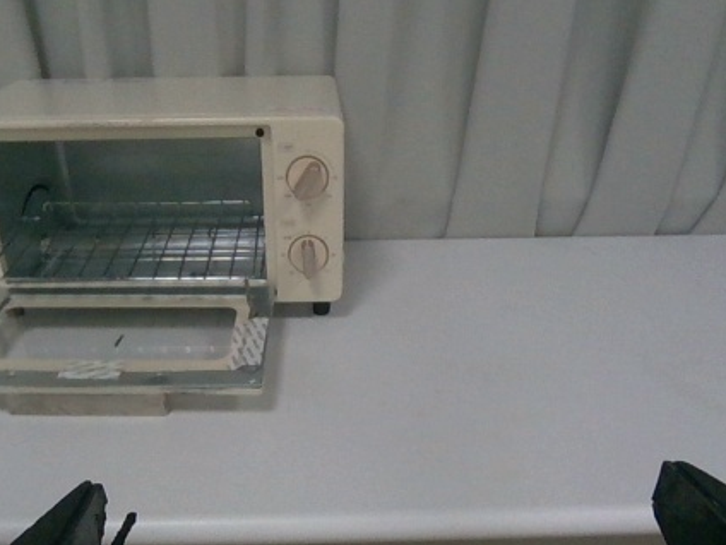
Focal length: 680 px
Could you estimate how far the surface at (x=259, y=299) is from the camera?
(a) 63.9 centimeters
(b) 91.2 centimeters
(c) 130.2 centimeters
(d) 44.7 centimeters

a

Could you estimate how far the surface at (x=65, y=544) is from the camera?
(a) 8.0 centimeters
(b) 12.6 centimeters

a

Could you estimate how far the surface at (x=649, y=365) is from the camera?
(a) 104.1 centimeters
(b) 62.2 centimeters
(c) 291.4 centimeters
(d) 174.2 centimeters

b

